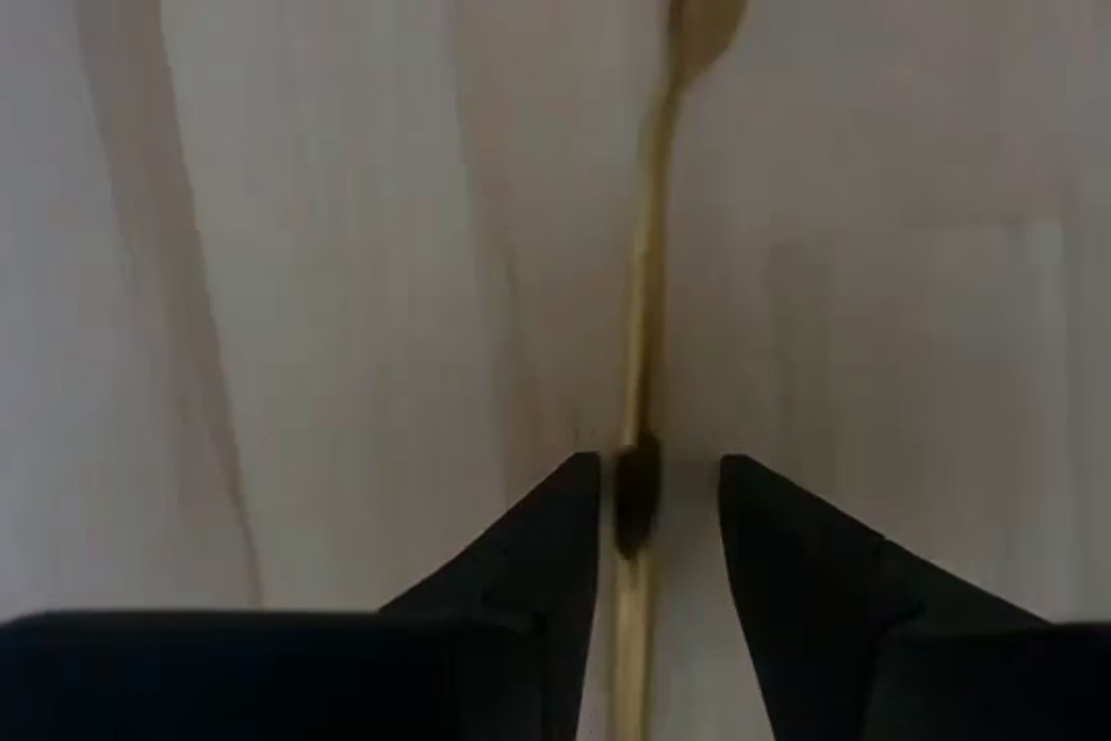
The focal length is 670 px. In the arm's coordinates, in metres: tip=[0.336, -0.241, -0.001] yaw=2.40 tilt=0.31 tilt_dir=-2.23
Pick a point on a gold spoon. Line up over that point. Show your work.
Gold spoon: pixel (634, 523)
Spot straight below the gripper: (669, 486)
Gap right in the image: about -0.006 m
Gap up in the image: about -0.007 m
Image right, in the arm's axes = (cos(yaw), sin(yaw)) = (cos(2.40), sin(2.40)) = (-0.737, 0.675)
Image up, in the arm's axes = (-sin(yaw), cos(yaw)) = (-0.675, -0.737)
Move = gap right * image right + gap up * image up = -0.006 * (-0.737, 0.675) + (-0.007) * (-0.675, -0.737) = (0.009, 0.001) m
Goal = tip + move = (0.336, -0.241) + (0.009, 0.001) = (0.345, -0.240) m
Length of the move = sqrt(0.009^2 + 0.001^2) = 0.009 m
Already lined up (within 0.02 m)? 0.009 < 0.02, so yes
